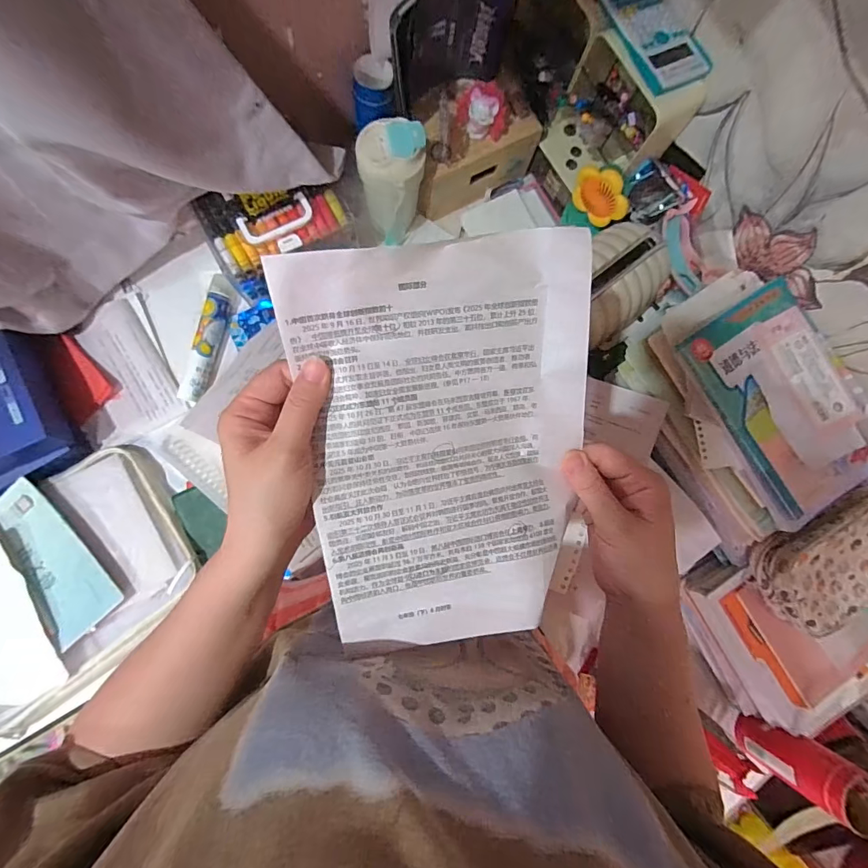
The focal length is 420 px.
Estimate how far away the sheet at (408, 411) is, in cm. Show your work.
Edge pixels: (426, 245), (426, 644)
Real size ≈ 26.2 cm
Apparent size = 644 − 245 = 399 px
Depth = focal length × real size ÷ apparent size = 420 × 26.2 ÷ 399 = 27.6 cm
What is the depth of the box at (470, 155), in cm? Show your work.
Edge pixels: (458, 82), (457, 210)
Real size ≈ 19.6 cm
Apparent size = √((458 − 457)² + (210 − 82)²) = 128 px
Depth = focal length × real size ÷ apparent size = 420 × 19.6 ÷ 128 = 64.3 cm
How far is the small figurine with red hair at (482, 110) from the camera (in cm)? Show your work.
Edge pixels: (481, 81), (481, 140)
Real size ≈ 8.2 cm
Apparent size = 140 − 81 = 59 px
Depth = focal length × real size ÷ apparent size = 420 × 8.2 ÷ 59 = 58.4 cm
